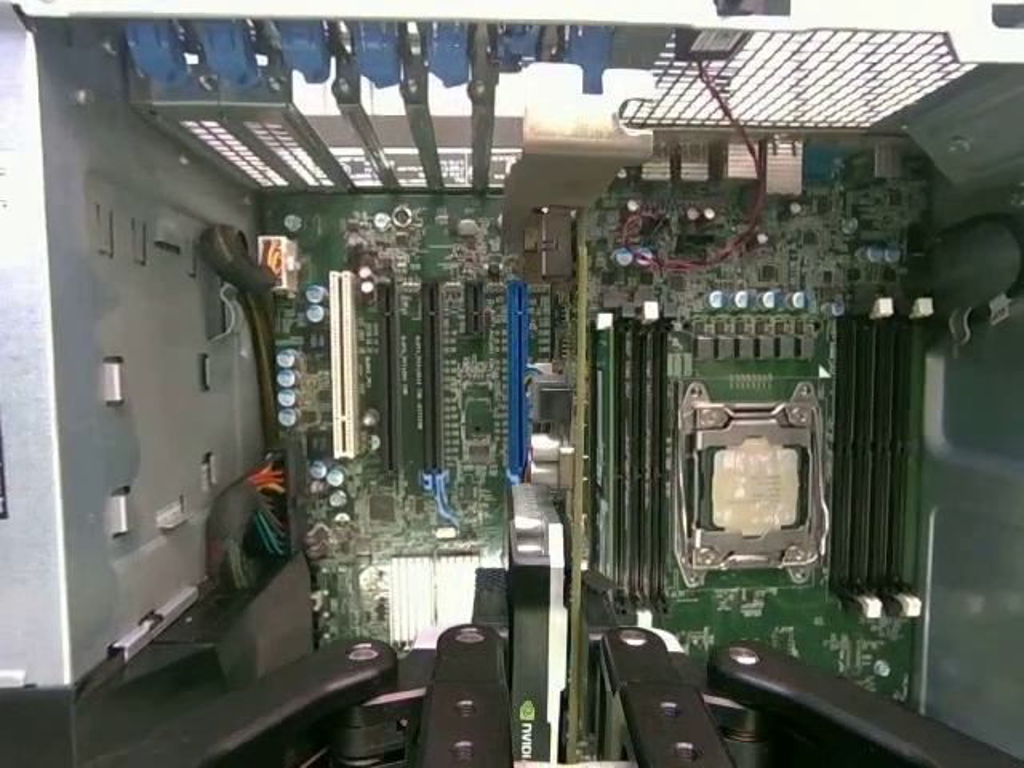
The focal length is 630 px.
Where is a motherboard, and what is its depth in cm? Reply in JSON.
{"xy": [752, 372], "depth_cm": 31.1}
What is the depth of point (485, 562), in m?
0.309
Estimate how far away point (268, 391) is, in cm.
29.7
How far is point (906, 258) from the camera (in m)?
0.312
